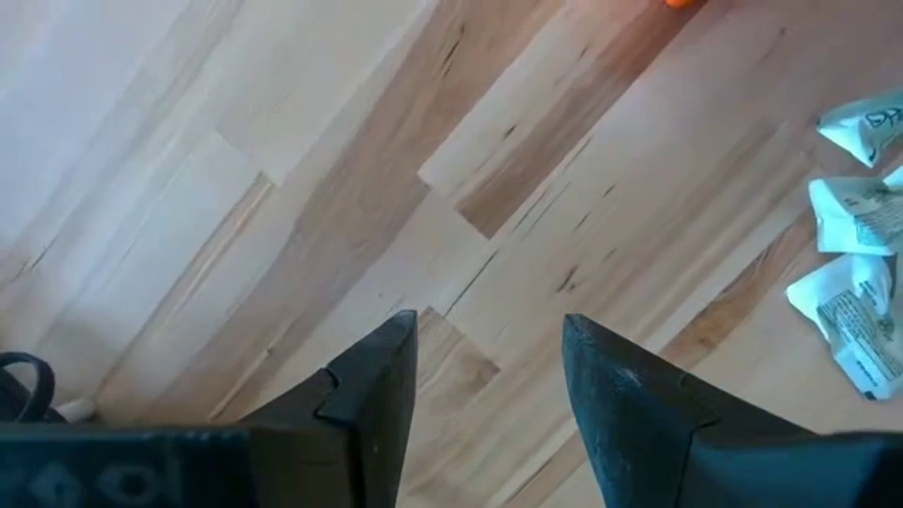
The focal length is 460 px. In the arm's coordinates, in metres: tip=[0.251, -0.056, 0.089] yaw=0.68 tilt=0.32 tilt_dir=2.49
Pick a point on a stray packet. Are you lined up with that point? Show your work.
Stray packet: at (864, 126)
Going straight down, the gripper lands at: (495, 293)
Offset right in the picture ≈ 0.144 m
Offset up in the picture ≈ 0.068 m
Picture right, in the arm's axes = (cos(yaw), sin(yaw)) = (cos(0.68), sin(0.68)) = (0.778, 0.629)
Picture up, in the arm's axes = (-sin(yaw), cos(yaw)) = (-0.629, 0.778)
Move = offset right × picture right + offset up × picture up = 0.144 × (0.778, 0.629) + 0.068 × (-0.629, 0.778) = (0.069, 0.143) m
Goal = tip + move = (0.251, -0.056) + (0.069, 0.143) = (0.320, 0.087) m
Length of the move = √(0.069² + 0.143²) = 0.159 m
Lined up (within 0.02 m)? 0.159 ≥ 0.02, so no
